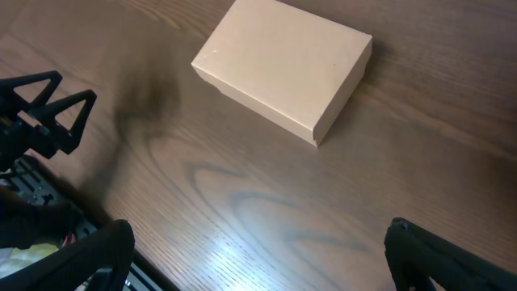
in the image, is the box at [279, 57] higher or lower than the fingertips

higher

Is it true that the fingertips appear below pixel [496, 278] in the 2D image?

no

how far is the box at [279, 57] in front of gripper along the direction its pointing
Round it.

0.27 meters

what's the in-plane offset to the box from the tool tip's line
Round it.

right by 0.03 meters and up by 0.03 meters

